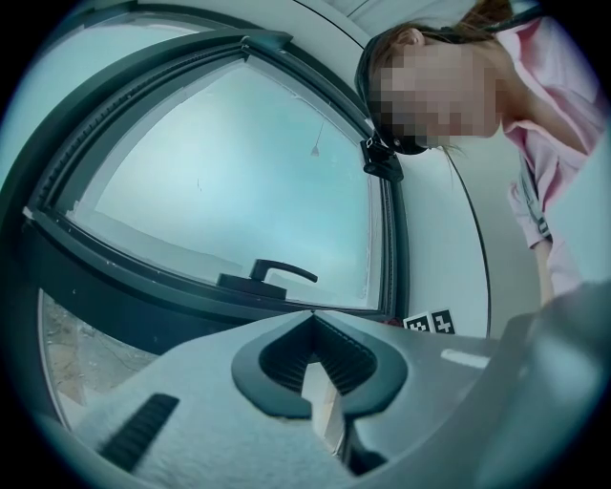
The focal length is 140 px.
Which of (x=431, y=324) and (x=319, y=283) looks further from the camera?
(x=319, y=283)

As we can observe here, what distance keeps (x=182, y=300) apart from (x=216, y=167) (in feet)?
0.824

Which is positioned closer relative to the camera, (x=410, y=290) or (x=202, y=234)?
(x=202, y=234)

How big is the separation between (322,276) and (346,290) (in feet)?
0.332

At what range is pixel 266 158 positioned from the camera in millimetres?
318

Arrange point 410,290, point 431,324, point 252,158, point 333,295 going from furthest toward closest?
1. point 410,290
2. point 333,295
3. point 252,158
4. point 431,324

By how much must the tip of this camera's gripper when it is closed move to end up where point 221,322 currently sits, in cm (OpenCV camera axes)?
(-12.3, 5.0, 4.8)

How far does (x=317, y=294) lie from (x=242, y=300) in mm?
197

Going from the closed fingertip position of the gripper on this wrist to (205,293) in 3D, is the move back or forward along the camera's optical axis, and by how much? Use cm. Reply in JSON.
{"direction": "forward", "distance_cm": 4.5}

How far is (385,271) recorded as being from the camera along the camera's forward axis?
442 millimetres

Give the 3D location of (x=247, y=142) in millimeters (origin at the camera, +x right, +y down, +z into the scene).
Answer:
(-150, -242, 292)

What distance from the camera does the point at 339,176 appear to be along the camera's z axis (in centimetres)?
48.5

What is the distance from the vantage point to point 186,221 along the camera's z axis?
0.201 metres

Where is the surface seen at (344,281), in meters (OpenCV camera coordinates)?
(0.098, 0.111, 0.404)

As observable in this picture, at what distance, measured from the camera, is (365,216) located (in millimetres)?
540

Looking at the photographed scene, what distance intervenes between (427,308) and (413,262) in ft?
0.550

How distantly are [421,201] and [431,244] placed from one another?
190 mm

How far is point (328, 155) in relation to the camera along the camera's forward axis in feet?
1.555

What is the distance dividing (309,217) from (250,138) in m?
0.251

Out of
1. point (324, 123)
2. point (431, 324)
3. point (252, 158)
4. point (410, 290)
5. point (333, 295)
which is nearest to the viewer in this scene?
point (431, 324)

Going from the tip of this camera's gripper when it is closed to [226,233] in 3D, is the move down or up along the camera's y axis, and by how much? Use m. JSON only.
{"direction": "up", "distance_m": 0.070}

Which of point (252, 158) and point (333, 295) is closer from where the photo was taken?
point (252, 158)

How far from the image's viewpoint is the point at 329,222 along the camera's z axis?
0.409 metres

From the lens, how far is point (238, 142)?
0.909 ft

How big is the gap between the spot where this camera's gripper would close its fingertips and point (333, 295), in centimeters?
27.7

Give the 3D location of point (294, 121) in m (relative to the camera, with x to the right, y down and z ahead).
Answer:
(-0.053, -0.410, 0.403)

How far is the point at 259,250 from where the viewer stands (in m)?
0.272
